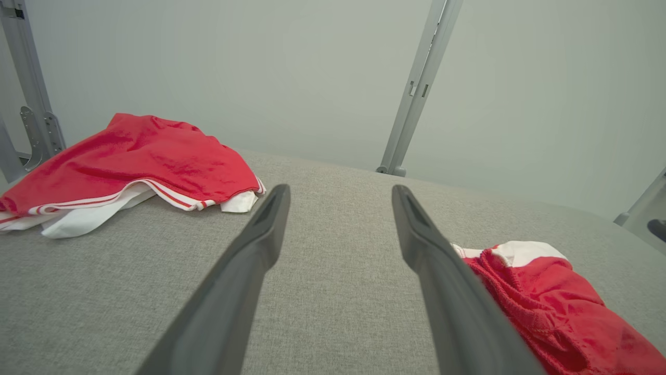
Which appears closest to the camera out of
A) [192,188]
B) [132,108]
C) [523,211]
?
[192,188]

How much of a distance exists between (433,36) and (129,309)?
2.146 feet

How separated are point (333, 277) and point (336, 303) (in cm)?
2.5

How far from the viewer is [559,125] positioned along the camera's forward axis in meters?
0.674

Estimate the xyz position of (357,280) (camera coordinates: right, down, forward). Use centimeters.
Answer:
(2.2, 9.2, 23.2)

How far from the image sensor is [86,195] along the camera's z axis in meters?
0.231

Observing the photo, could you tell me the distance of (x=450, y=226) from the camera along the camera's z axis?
1.092ft

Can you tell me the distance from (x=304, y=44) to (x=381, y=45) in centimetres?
16.7

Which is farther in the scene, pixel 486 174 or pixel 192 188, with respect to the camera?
pixel 486 174

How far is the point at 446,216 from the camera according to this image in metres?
0.355

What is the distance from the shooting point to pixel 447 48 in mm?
566

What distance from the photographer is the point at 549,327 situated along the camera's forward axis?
17.6 centimetres

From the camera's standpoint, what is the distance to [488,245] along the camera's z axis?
0.313 m

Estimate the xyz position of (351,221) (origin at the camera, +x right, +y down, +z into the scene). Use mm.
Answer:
(23, 49, 304)

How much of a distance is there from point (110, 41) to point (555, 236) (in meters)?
0.923

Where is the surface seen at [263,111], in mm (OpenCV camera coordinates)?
(-168, -166, 618)

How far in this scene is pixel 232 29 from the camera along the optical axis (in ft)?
1.727

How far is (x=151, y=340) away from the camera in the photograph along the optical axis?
160 millimetres

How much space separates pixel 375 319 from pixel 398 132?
0.519 meters

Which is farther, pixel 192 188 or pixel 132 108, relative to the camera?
pixel 132 108

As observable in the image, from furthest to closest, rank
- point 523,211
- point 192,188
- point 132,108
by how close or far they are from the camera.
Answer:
point 132,108, point 523,211, point 192,188

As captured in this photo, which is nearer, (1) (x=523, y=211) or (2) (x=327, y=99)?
(1) (x=523, y=211)

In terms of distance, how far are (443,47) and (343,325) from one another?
0.590 meters
